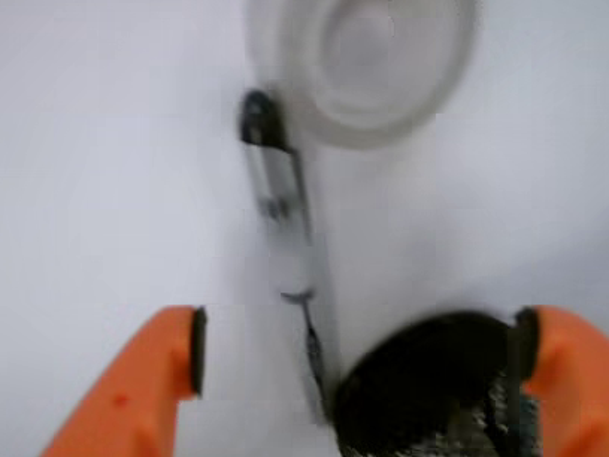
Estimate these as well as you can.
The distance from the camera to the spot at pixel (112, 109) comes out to 10 cm.
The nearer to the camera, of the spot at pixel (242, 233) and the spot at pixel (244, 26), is the spot at pixel (244, 26).
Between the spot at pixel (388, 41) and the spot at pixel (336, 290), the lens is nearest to the spot at pixel (388, 41).
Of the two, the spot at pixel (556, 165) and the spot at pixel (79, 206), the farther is the spot at pixel (556, 165).
